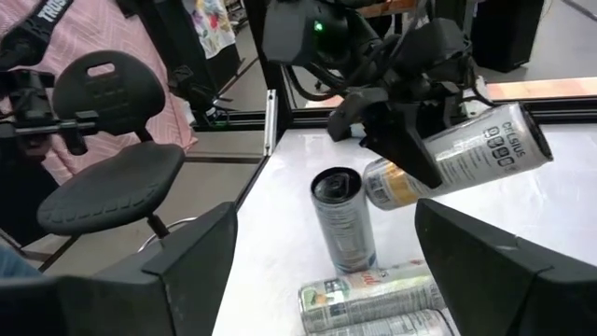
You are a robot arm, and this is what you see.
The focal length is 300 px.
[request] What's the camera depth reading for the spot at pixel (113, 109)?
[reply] approximately 109.5cm
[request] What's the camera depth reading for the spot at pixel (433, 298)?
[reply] approximately 30.5cm
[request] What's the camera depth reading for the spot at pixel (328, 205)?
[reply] approximately 31.2cm
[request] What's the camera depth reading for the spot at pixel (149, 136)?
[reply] approximately 123.8cm
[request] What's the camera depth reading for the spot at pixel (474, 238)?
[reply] approximately 7.4cm
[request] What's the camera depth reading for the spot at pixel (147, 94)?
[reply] approximately 108.3cm
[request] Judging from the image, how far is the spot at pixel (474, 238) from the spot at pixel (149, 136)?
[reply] approximately 134.4cm
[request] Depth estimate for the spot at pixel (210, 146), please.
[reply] approximately 244.9cm
